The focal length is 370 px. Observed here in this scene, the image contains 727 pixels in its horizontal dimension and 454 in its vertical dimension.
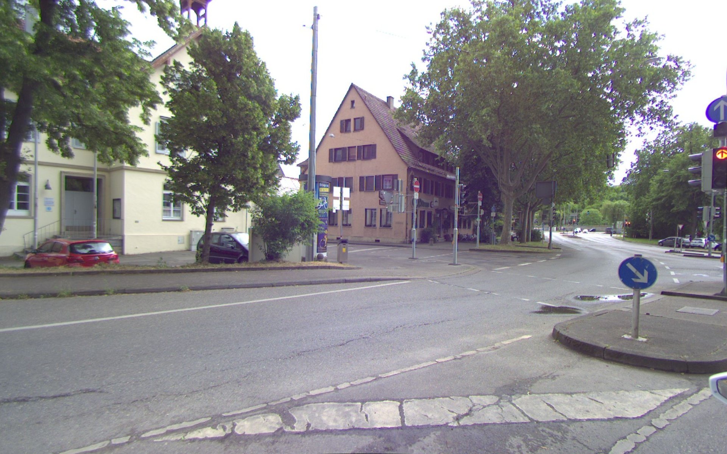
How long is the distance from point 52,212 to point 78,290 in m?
17.1

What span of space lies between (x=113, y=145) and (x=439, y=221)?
30656mm

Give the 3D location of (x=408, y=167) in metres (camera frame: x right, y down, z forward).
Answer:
(3.76, -5.25, 32.95)

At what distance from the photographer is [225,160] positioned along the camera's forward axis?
32.6 feet

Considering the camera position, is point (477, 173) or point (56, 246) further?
point (477, 173)

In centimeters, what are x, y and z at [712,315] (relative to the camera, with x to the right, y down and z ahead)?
(610, 145, 656)

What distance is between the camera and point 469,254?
21238mm

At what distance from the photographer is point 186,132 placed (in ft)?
32.5

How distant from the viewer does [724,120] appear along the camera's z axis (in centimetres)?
892

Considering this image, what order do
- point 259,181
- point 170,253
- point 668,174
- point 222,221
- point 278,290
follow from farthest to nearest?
point 668,174 > point 222,221 > point 170,253 > point 259,181 > point 278,290

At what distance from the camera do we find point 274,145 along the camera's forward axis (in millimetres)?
11954

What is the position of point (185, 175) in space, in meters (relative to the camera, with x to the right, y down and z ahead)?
(-5.10, -1.46, 10.50)

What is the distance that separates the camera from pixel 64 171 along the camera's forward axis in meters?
20.1

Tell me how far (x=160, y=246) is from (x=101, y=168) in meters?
5.49

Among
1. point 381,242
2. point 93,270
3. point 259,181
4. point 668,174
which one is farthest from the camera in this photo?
point 668,174

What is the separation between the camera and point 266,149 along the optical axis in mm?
12012

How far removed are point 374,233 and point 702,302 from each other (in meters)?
27.1

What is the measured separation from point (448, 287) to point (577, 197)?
4768 centimetres

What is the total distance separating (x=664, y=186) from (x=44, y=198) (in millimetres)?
75430

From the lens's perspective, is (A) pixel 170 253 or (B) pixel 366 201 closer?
(A) pixel 170 253

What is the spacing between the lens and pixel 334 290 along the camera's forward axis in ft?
28.0

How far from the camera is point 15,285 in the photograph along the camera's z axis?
23.8ft

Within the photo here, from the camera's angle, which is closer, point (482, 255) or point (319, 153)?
point (482, 255)
